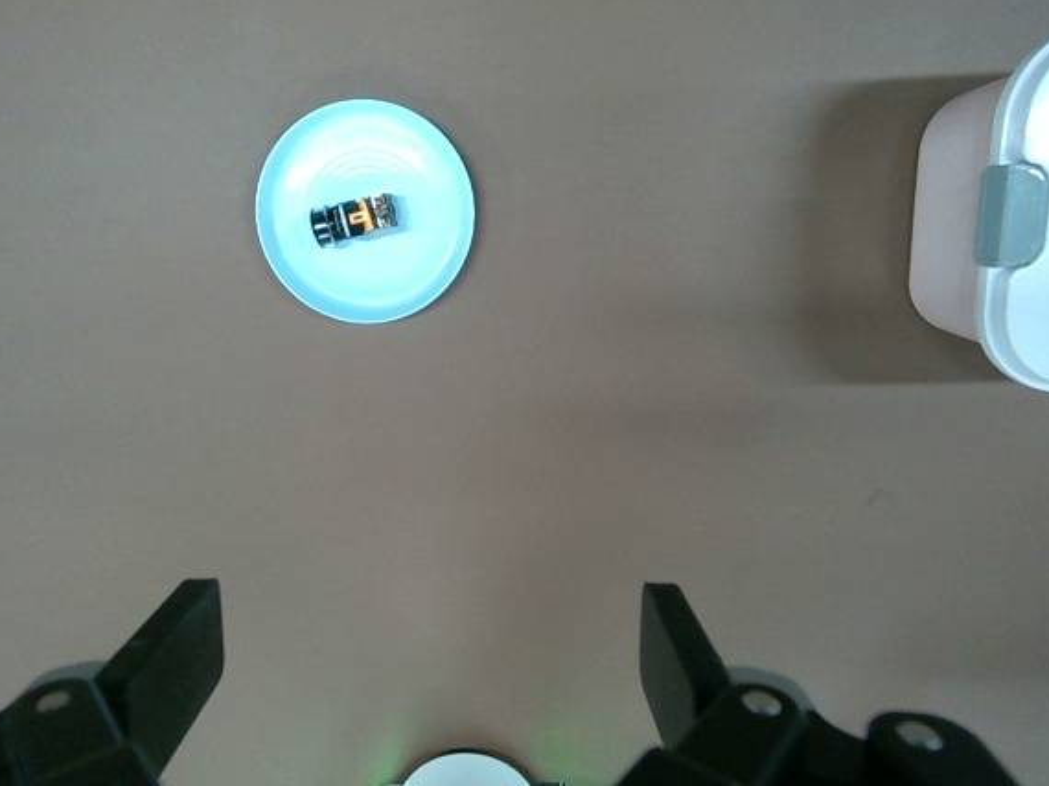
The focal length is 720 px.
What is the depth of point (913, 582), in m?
0.667
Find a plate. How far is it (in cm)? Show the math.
Location: (378, 282)
Edges: (365, 100), (365, 323)
Span in the image = 323 − 100 = 223 px
Actual span ≈ 18.5 cm
Distance from the camera = focal length × actual span ÷ span in the image = 720 × 18.5 ÷ 223 = 59.7 cm
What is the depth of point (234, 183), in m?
0.613
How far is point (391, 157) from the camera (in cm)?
60.0
